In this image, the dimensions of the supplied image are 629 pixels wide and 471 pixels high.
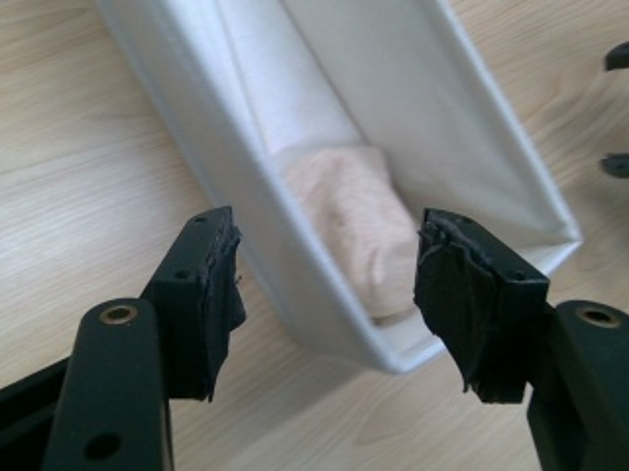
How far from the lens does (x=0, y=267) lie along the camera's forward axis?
0.19 m

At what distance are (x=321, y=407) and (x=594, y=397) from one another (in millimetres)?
197

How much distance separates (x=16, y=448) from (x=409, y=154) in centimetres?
21.5

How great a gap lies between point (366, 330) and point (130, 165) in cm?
15.3

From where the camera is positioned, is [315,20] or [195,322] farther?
[315,20]

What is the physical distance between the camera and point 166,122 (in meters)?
0.23

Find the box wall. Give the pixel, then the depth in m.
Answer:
(262, 222), 0.175 m

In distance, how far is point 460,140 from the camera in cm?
20.6

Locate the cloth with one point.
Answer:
(360, 222)

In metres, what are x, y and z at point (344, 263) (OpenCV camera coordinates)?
(0.014, 0.014, 0.206)

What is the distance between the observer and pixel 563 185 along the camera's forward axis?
34.0cm

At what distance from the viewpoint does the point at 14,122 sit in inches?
7.97

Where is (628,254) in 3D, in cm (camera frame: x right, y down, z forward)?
(24.6, 1.5, 35.2)

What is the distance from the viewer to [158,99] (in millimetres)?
223

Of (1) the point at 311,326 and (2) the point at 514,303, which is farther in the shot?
(1) the point at 311,326

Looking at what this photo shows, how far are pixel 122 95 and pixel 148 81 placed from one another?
0.055 feet

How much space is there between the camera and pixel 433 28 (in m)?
0.19

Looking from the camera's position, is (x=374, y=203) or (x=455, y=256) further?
(x=374, y=203)

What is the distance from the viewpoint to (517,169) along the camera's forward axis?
19.0cm
